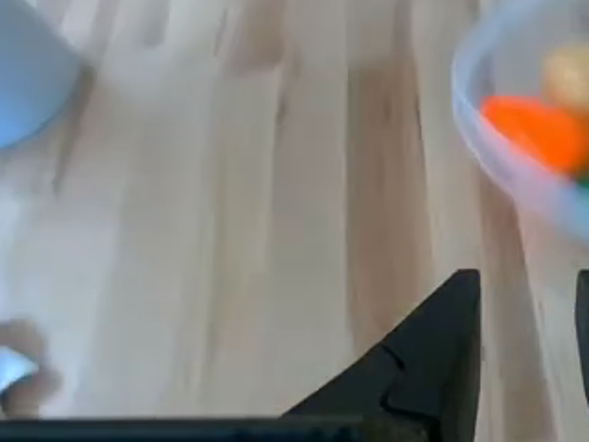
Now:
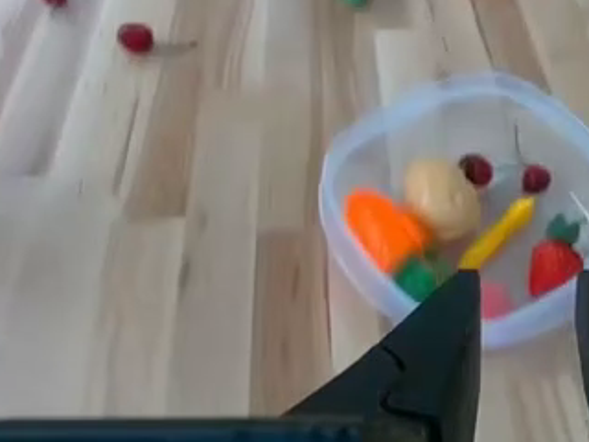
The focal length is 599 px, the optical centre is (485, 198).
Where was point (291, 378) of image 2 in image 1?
[386, 200]
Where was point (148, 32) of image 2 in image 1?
out of view
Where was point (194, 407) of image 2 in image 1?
[294, 232]
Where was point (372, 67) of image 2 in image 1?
out of view
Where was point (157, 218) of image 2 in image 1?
[255, 69]
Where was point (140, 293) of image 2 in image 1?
[242, 136]
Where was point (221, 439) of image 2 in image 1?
on the gripper
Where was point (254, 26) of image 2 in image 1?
out of view
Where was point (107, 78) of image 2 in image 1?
out of view
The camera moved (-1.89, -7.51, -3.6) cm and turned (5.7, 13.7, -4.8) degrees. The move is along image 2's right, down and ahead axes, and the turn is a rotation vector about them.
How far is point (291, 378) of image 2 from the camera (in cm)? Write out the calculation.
Same point in image 1: (386, 200)
Lens distortion: small
Without the rotation = (386, 200) rotated by (-5.7, -13.7, 4.8) degrees = (226, 247)
Disparity in y = 247 - 378 = -131 px
Pixels from centre = 247 - 198 = 49 px
Depth = (focal length * move down - pixels from centre * move ahead) / disparity = (599 * (-7.51) - 49 * (-3.6)) / (-131) = (-4498.49 - (-176.4)) / (-131) = -4322.09 / (-131) = 33.0 cm
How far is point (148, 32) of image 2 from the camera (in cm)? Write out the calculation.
Same point in image 1: out of view, so can't triangulate
Depth by eye ~ 46.9 cm
